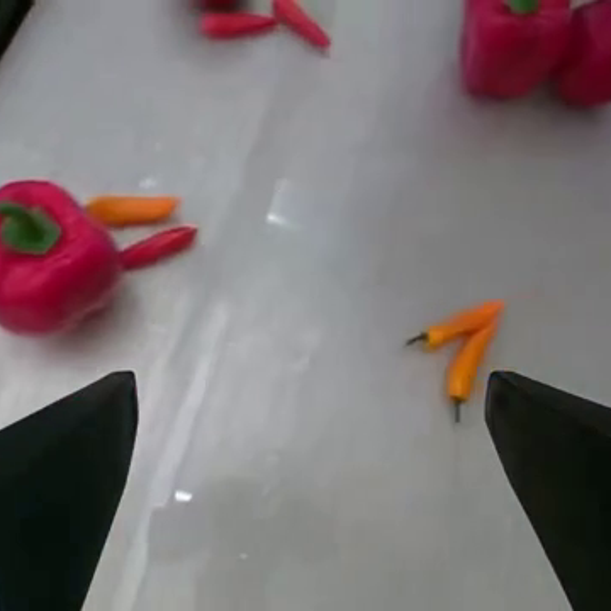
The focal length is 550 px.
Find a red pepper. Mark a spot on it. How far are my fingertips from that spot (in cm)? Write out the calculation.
Where the fingertips would meet: pixel (315, 407), depth: about 11.0 cm
Red pepper: pixel (515, 39), depth: about 33.9 cm
Ahead = object depth - fingertip depth = 33.9 - 11.0 = 22.9 cm
Right of the fingertips: about 14.6 cm
Down from the fingertips: about -18.8 cm
Distance = sqrt(ahead^2 + right^2 + down^2) = sqrt(22.9^2 + 14.6^2 + (-18.8)^2) = 33.0 cm
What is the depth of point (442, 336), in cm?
32.2
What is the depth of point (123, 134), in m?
0.369
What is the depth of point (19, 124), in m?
0.367
